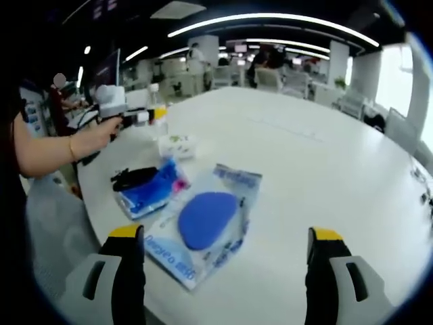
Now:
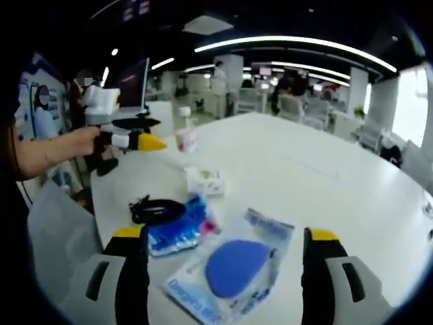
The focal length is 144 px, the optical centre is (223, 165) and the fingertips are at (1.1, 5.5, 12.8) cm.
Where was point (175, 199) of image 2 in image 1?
[149, 166]
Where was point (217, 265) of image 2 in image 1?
[189, 218]
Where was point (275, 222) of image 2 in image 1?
[242, 172]
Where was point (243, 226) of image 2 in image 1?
[212, 180]
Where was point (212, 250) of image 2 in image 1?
[183, 205]
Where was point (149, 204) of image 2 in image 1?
[128, 174]
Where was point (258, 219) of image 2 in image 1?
[226, 171]
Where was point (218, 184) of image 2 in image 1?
[187, 146]
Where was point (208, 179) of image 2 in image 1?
[177, 142]
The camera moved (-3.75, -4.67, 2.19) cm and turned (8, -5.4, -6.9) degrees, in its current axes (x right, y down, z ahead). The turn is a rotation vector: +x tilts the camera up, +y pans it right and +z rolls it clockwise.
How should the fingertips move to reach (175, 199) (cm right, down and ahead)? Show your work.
Match in image 1: (149, 166)
Lens distortion: too large to triangulate
Depth ≈ 31.1 cm
Right of the camera ≈ -11.1 cm
Down from the camera ≈ 7.9 cm
From the fingertips = (right, down, depth) - fingertips = (-11.1, 7.9, 31.1) - (1.1, 5.5, 12.8) = (-12.2, 2.4, 18.3) cm
Is that point where the fingertips would close? no
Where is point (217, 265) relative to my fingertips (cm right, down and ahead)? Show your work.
Match in image 1: (189, 218)
Lens distortion: too large to triangulate
Depth ≈ 17.7 cm
Right of the camera ≈ -0.9 cm
Down from the camera ≈ 15.0 cm
From the fingertips = (right, down, depth) - fingertips = (-0.9, 15.0, 17.7) - (1.1, 5.5, 12.8) = (-2.0, 9.5, 4.9) cm
Is that point where the fingertips would close? no
